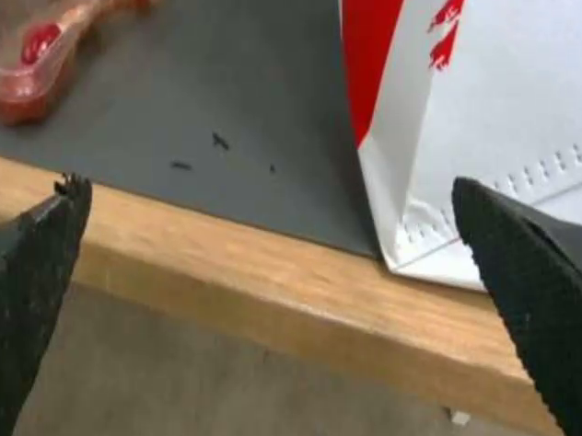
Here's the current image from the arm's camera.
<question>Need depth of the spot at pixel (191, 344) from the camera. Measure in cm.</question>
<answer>106.5 cm from the camera.</answer>
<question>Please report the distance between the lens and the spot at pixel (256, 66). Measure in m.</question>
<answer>The spot at pixel (256, 66) sits about 0.310 m away.</answer>
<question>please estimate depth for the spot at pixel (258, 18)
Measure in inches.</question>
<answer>Its depth is about 14.2 in.</answer>
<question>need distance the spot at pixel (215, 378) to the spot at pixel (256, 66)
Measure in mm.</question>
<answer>Straight line: 809 mm.</answer>
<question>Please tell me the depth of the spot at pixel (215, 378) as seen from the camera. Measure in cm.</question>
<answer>About 102.2 cm from the camera.</answer>
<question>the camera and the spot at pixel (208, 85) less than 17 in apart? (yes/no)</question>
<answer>yes</answer>
